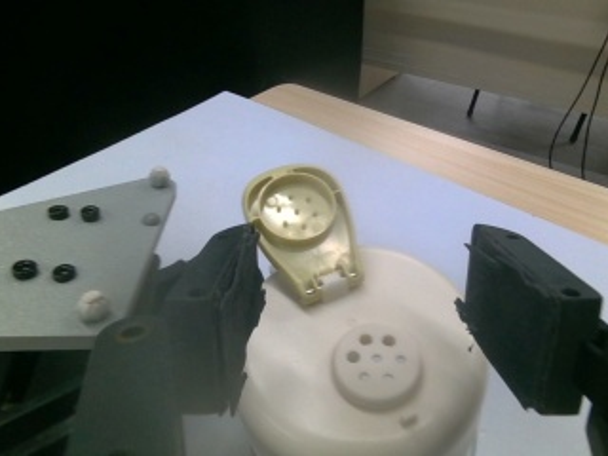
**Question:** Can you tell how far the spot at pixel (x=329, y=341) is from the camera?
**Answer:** It's roughly 11.7 centimeters from the lens.

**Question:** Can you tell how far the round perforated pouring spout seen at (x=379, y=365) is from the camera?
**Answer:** It's roughly 10.6 centimeters from the lens.

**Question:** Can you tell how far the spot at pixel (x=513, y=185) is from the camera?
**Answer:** It's roughly 37.3 centimeters from the lens.

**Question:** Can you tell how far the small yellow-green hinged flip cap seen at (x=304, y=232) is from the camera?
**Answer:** It's roughly 13.4 centimeters from the lens.

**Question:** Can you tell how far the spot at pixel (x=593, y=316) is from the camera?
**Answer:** It's roughly 6.4 centimeters from the lens.

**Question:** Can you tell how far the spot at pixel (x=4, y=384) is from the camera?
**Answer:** It's roughly 8.5 centimeters from the lens.

